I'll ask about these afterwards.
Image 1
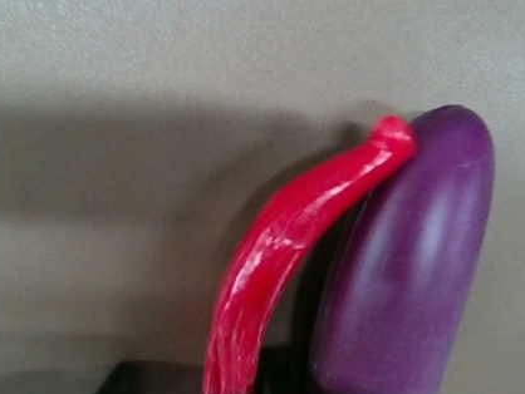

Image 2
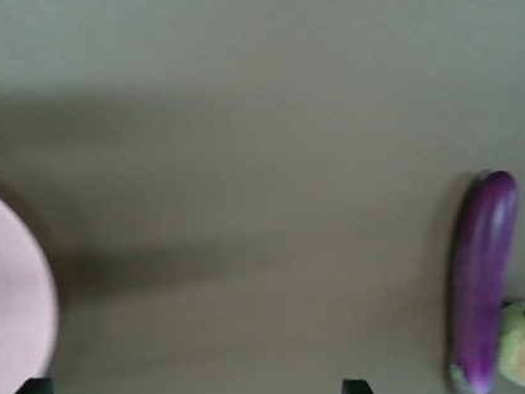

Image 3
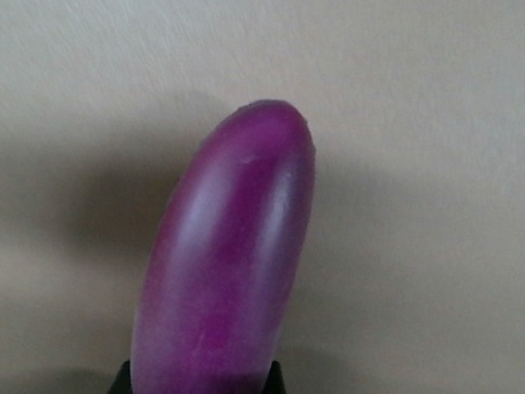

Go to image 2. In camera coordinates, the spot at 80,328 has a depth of 308 millimetres.
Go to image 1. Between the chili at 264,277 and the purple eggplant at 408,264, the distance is 37 millimetres.
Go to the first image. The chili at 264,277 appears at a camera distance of 130 millimetres.
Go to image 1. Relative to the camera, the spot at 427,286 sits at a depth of 130 millimetres.
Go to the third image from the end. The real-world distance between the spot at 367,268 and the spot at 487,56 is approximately 82 millimetres.
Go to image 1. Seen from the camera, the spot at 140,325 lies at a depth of 147 millimetres.
